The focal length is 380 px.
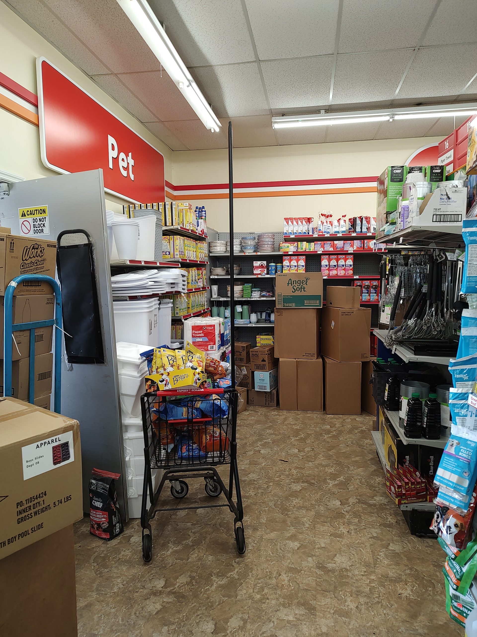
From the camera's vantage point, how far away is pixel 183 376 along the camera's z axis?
83.0 inches

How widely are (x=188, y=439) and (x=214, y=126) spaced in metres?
3.87

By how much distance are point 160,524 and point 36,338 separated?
1364 mm

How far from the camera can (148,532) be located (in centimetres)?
217

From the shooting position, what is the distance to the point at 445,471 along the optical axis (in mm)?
1314

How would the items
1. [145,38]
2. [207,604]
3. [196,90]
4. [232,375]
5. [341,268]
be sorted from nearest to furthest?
[207,604]
[232,375]
[145,38]
[196,90]
[341,268]

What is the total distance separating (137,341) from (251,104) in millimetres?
3359

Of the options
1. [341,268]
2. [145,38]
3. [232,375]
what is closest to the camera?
[232,375]

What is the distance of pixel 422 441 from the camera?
2172 millimetres

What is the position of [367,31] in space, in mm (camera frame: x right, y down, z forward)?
(1091, -2415, 3229)

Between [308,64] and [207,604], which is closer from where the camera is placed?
[207,604]

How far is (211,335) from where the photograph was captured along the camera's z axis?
3510 millimetres

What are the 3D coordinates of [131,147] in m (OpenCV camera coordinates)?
(-1.28, -2.04, 4.57)

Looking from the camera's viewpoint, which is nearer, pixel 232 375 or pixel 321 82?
pixel 232 375

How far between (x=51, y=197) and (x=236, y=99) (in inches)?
117

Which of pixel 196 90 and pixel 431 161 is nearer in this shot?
pixel 196 90

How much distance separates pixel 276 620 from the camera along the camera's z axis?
168 centimetres

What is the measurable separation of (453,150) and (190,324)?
7.87ft

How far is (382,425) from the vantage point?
125 inches

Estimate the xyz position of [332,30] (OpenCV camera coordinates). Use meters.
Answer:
(0.78, -2.40, 3.20)

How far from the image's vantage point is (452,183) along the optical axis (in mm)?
2080

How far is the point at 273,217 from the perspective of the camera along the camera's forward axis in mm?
6008

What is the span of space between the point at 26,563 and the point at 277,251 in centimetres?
486
